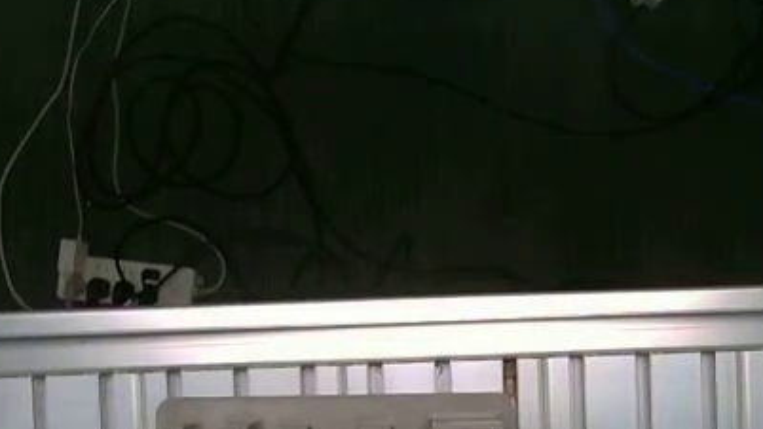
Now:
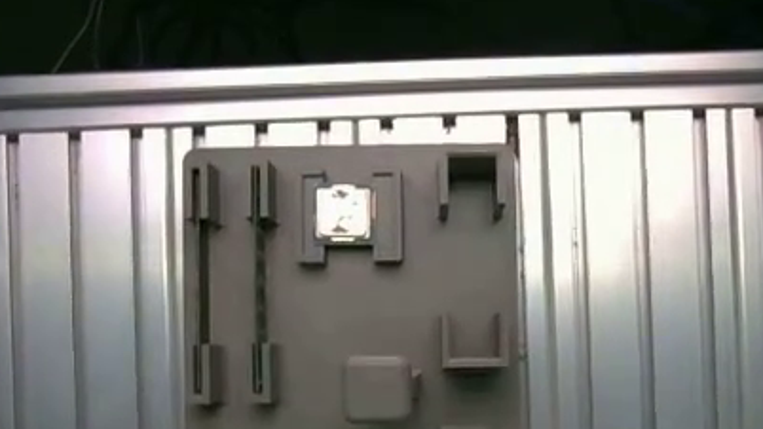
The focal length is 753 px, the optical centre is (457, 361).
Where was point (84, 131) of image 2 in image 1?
[49, 376]
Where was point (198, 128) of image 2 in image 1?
[172, 371]
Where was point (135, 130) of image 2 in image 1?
[104, 374]
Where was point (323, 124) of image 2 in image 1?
[307, 368]
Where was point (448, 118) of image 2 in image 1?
[441, 362]
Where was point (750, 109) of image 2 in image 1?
[762, 350]
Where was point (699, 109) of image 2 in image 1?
[708, 351]
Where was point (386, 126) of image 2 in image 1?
[374, 370]
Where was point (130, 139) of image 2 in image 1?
[98, 383]
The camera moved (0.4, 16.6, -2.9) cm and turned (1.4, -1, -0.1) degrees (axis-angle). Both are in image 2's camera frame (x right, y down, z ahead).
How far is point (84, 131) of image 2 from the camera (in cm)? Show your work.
Same point in image 1: (49, 376)
Lens distortion: small
Without the rotation = (49, 376) rotated by (-1.4, 1, 0.1) degrees = (65, 394)
Parallax in y = 394 - 131 = 263 px
Pixels from centre = 394 - 361 = 33 px
Depth = (focal length × move down - pixels from centre × move ahead) / parallax = (753 × 16.6 - 33 × (-2.9)) / 263 = (12499.8 - (-95.7)) / 263 = 12595.5 / 263 = 47.9 cm
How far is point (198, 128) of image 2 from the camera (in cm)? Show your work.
Same point in image 1: (172, 371)
Lens distortion: small
Without the rotation = (172, 371) rotated by (-1.4, 1, 0.1) degrees = (187, 389)
Parallax in y = 389 - 128 = 261 px
Pixels from centre = 389 - 361 = 28 px
Depth = (focal length × move down - pixels from centre × move ahead) / parallax = (753 × 16.6 - 28 × (-2.9)) / 261 = (12499.8 - (-81.2)) / 261 = 12581 / 261 = 48.2 cm
